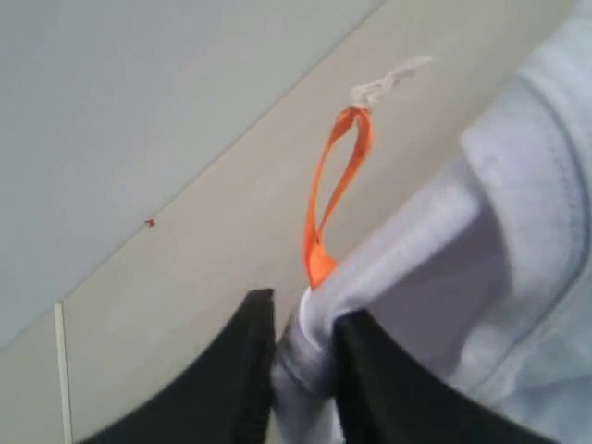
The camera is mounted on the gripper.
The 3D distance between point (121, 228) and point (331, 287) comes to 30.0 centimetres.
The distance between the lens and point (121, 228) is 36.8 centimetres.
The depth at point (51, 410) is 36.7 centimetres.
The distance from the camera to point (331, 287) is 10.7 centimetres.
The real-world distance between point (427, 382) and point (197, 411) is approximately 3.6 centimetres.
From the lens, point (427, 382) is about 7.4 centimetres away.
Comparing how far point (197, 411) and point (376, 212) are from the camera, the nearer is point (197, 411).
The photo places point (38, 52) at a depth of 23.6 centimetres.
